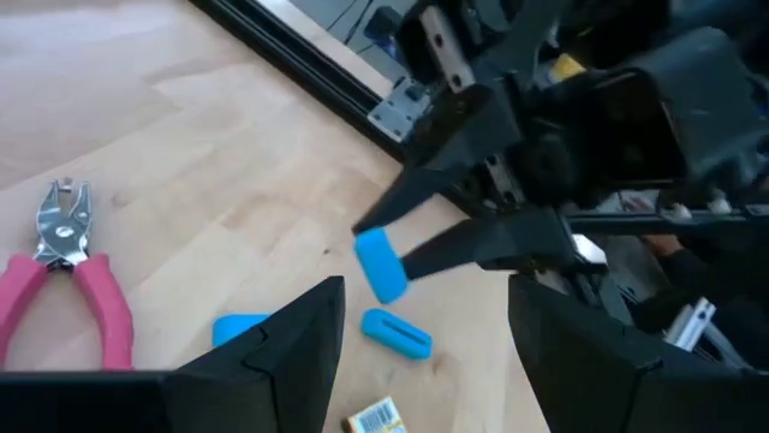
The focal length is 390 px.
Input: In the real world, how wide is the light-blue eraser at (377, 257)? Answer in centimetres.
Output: About 1.2 cm, judging by the image.
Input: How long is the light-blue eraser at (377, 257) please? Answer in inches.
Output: around 0.9 in
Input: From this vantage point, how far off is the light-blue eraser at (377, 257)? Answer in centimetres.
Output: The camera is 12.7 cm from the light-blue eraser at (377, 257).
